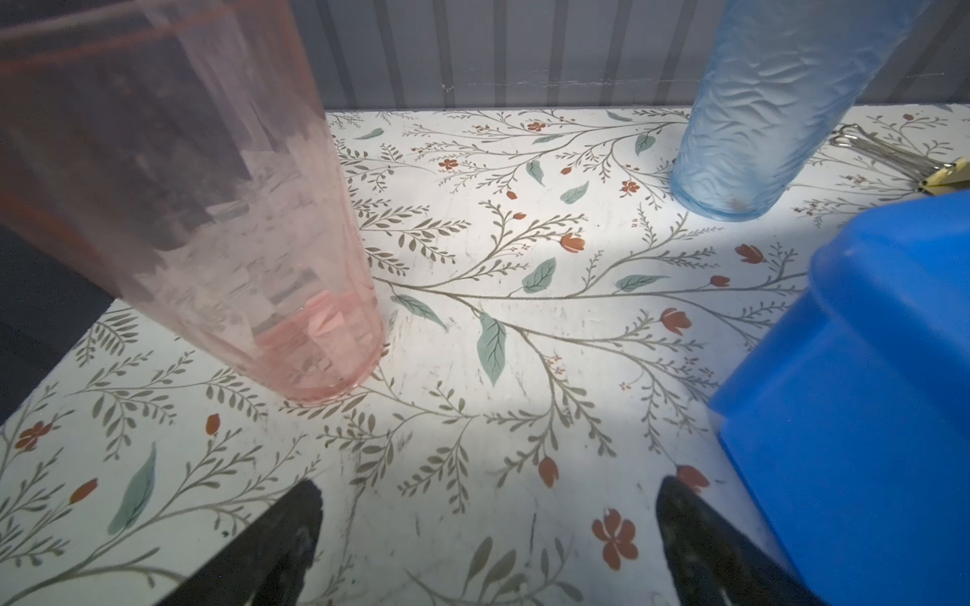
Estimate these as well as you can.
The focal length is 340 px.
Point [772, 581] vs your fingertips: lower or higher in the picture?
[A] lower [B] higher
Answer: [A]
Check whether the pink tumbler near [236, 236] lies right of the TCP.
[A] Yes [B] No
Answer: [B]
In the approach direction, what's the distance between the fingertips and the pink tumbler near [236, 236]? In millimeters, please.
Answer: 26mm
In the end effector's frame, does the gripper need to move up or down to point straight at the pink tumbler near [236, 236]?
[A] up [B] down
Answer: [A]
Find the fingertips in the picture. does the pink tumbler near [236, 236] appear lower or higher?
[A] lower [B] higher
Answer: [B]
